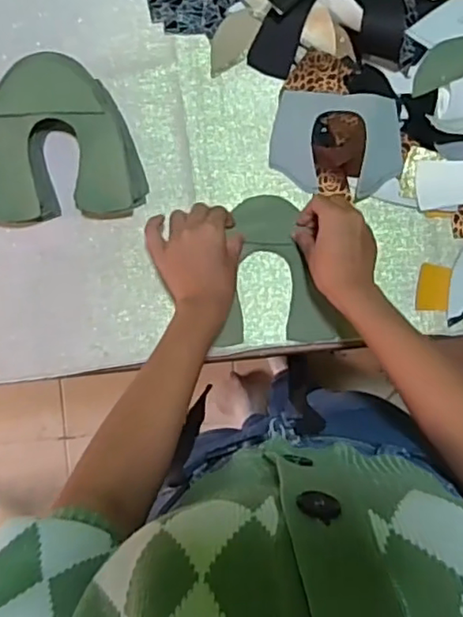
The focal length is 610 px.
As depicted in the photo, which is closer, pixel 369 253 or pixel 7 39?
pixel 369 253

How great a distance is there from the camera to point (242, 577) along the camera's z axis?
0.268 m

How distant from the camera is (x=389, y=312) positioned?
0.532 meters

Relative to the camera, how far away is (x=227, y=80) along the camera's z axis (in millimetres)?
670

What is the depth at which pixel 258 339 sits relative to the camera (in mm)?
671

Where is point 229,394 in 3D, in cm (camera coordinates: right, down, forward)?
(-0.4, 19.1, 138.6)

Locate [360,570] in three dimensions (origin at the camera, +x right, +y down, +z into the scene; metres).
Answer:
(0.056, 0.113, 0.269)

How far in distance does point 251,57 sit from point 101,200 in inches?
9.04

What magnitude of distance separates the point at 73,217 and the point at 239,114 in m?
0.220

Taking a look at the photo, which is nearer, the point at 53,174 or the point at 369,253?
the point at 369,253

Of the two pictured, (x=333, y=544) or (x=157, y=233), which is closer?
(x=333, y=544)

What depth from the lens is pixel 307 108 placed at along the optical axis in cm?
65.2

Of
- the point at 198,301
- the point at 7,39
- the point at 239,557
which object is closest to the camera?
the point at 239,557

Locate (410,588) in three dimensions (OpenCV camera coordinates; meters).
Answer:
(0.076, 0.118, 0.262)

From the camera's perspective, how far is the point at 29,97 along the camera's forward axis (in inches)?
24.60

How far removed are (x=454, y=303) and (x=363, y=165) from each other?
0.180 m

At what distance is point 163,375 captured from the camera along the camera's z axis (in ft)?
1.614

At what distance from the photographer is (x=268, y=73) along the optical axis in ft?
2.172

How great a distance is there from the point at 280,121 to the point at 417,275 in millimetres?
227

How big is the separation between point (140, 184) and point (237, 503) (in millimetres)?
440

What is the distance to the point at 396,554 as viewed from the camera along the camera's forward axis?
0.277m

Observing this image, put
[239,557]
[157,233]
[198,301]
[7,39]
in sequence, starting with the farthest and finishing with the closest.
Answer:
[7,39], [157,233], [198,301], [239,557]

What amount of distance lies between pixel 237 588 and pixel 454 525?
0.350ft
